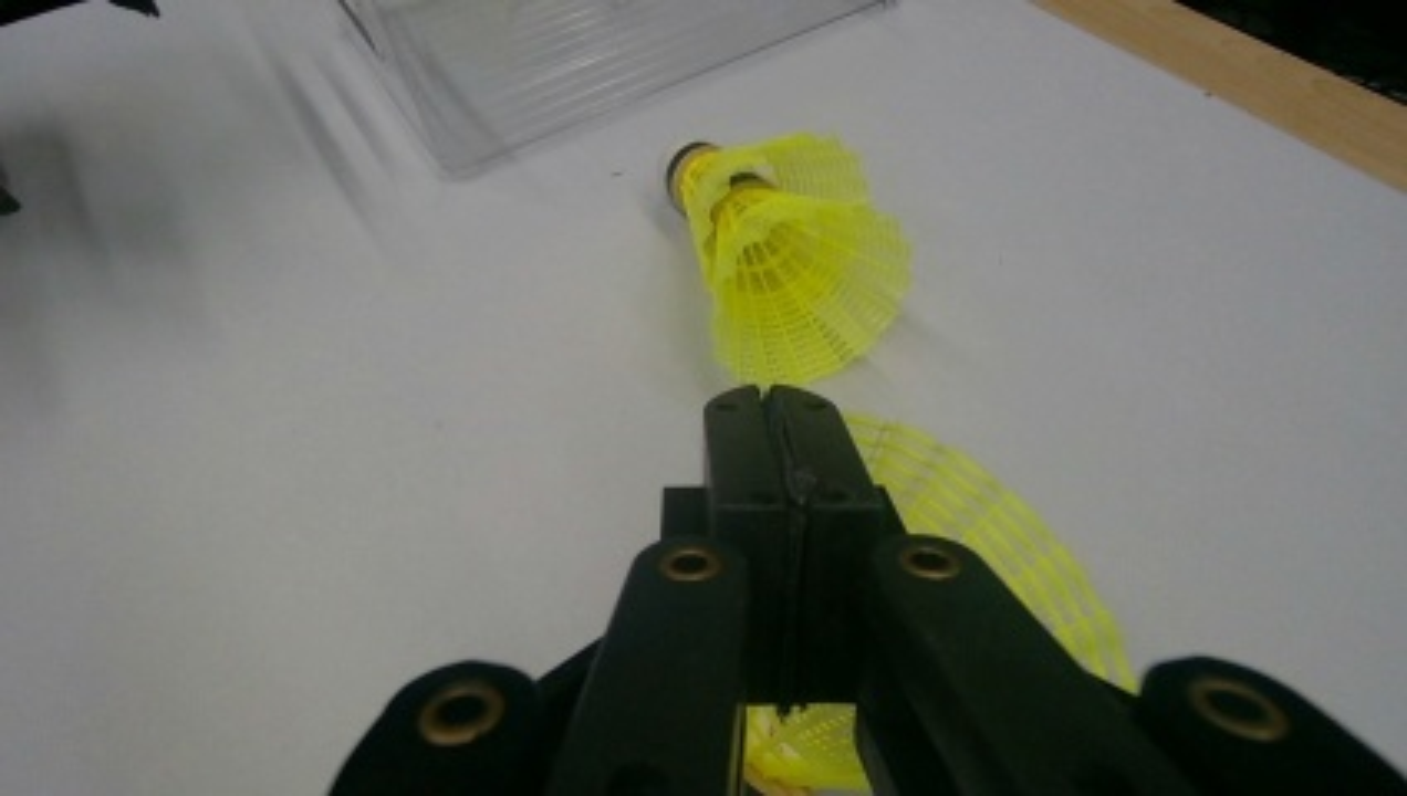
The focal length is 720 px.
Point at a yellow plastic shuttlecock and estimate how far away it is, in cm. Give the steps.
Location: (804, 253)
Endpoints: (767, 144), (832, 370)
Span in the image = √((832 − 767)² + (370 − 144)²) = 235 px
True span ≈ 7.6 cm
Distance from the camera = focal length × true span / span in the image = 720 × 7.6 / 235 = 23.3 cm
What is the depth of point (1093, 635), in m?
0.190
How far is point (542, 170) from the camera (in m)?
0.303
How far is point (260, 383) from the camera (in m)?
0.244
